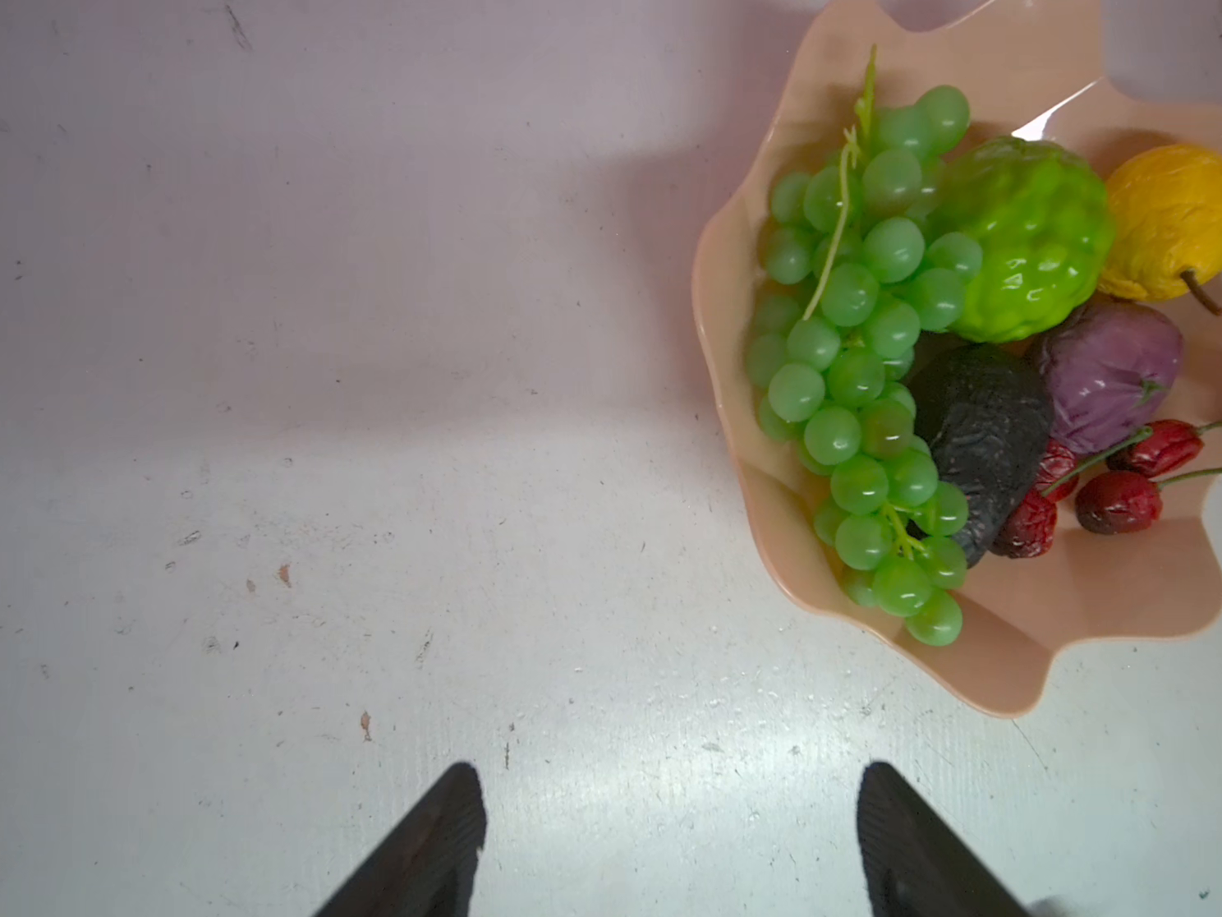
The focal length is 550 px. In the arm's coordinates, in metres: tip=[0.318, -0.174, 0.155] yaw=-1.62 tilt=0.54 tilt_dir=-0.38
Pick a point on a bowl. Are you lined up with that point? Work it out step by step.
Bowl: at (1114, 596)
Where the gripper would land: (595, 629)
Offset right in the picture ≈ 0.210 m
Offset up in the picture ≈ 0.013 m
Picture right, in the arm's axes = (cos(yaw), sin(yaw)) = (cos(-1.62), sin(-1.62)) = (-0.049, -0.999)
Picture up, in the arm's axes = (-sin(yaw), cos(yaw)) = (0.999, -0.049)
Move = offset right · picture right + offset up · picture up = 0.210 · (-0.049, -0.999) + 0.013 · (0.999, -0.049) = (0.003, -0.210) m
Target = tip + move = (0.318, -0.174) + (0.003, -0.210) = (0.321, -0.384) m
Length of the move = √(0.003² + (-0.210)²) = 0.210 m
Lined up (within 0.02 m)? 0.210 ≥ 0.02, so no
